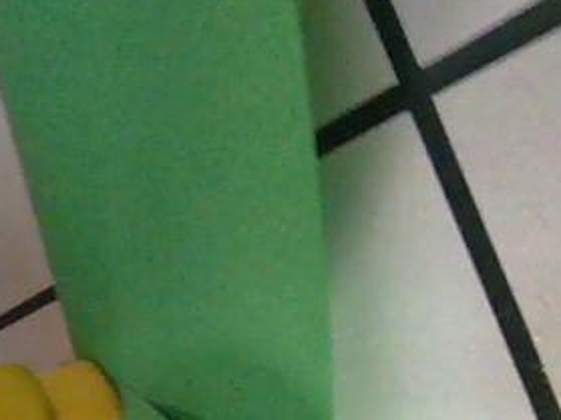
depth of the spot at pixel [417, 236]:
11.2 cm
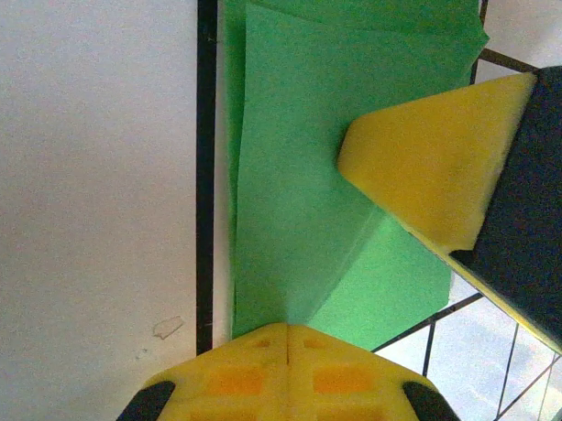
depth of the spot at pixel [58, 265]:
5.9 cm
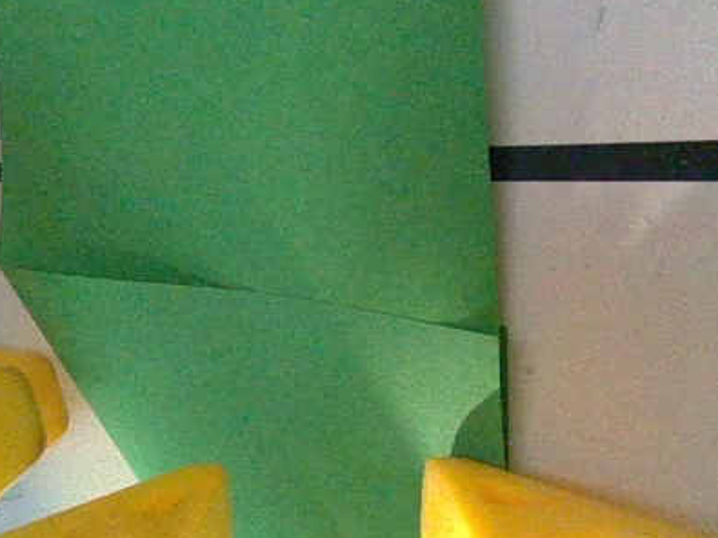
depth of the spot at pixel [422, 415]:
9.5 cm
